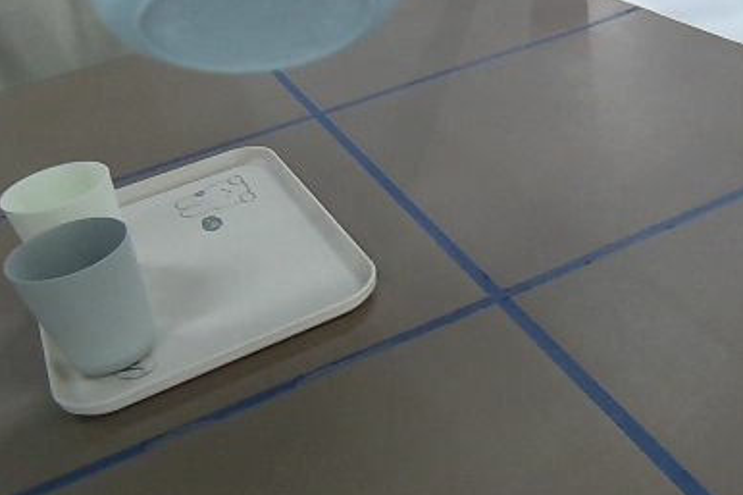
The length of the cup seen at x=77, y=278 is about ten centimetres.
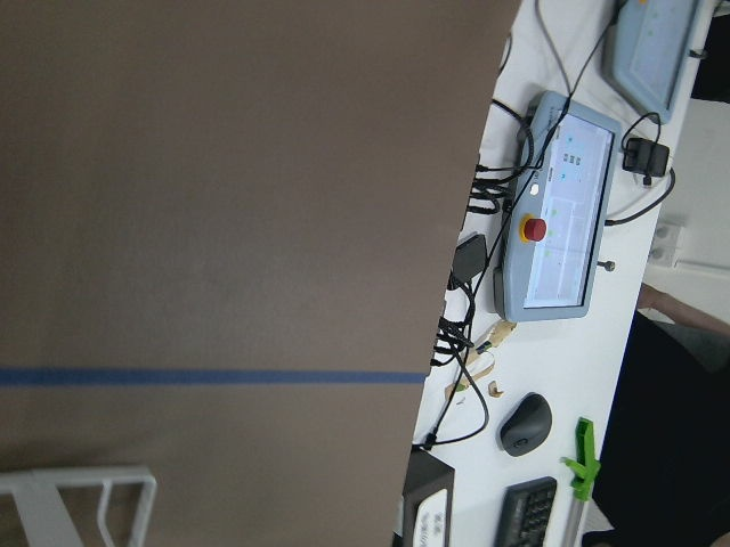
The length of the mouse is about ten centimetres.
